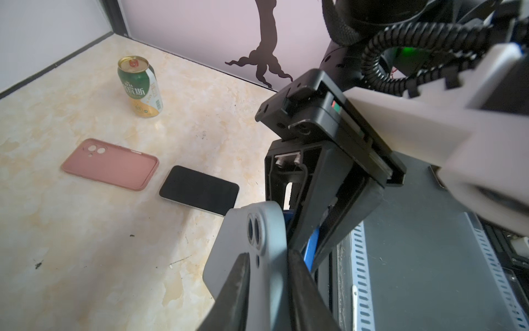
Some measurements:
Edge to edge, the black phone at [190, 187] spans 69 millimetres.
Comparing the pink case at [122, 167] and the grey case at [252, 231], the smaller distance from the camera belongs to the grey case.
A grasp on the pink case at [122, 167] requires a jaw opening of about 79 millimetres.
The black phone at [190, 187] has a depth from the camera of 379 millimetres.
